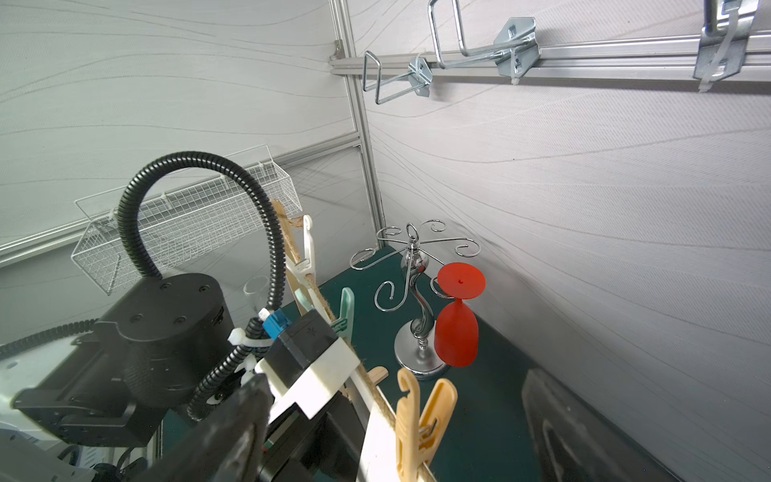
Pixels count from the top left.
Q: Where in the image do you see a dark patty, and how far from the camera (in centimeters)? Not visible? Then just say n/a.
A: n/a
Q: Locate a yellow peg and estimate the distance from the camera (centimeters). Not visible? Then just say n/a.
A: (421, 421), 15.1 centimeters
